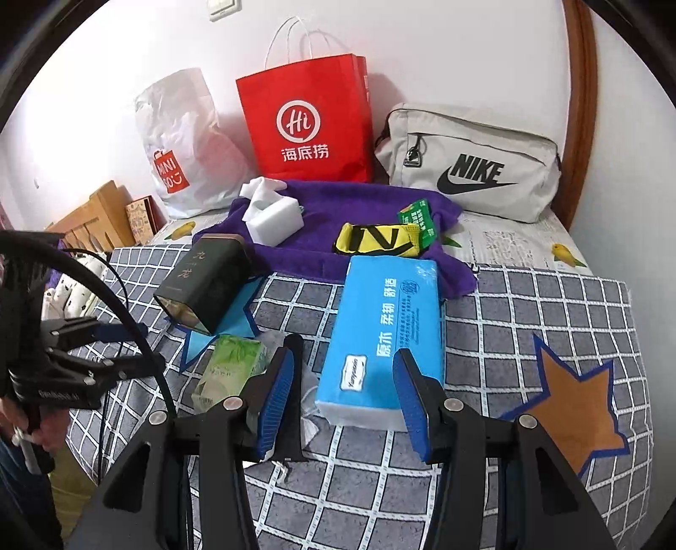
Prompt: Find the real distance, not the image one, between the point at column 366, row 422 and the point at column 415, row 191. In millimeters, please.
Response: approximately 363mm

Prompt: Using depth, how far is the point at column 487, row 216 from the point at column 484, row 242 (millimeters)?
Response: approximately 89mm

Prompt: What's the depth of the point at column 484, row 242 in this frame (millimeters)?
Response: approximately 350mm

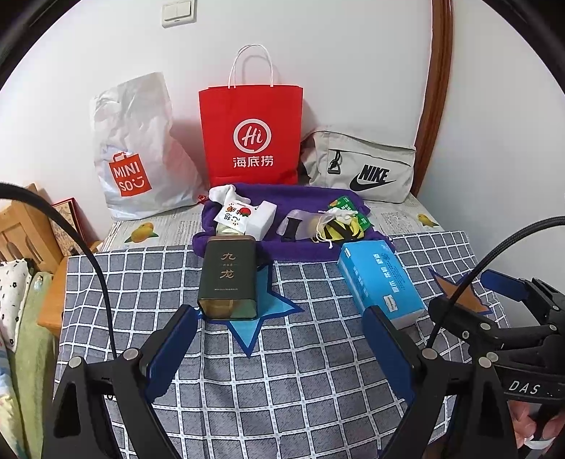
Prompt: Find the real distance, not the image one, between the point at column 158, row 113 and the point at column 212, row 213. In millimeters, please.
Response: approximately 241mm

Prompt: Using depth, how far is the point at column 239, row 386 from the point at column 139, row 346 (millimeters)?
Response: approximately 163mm

Prompt: What's the depth of the point at column 158, row 113 in this frame (millimeters)?
Response: approximately 344mm

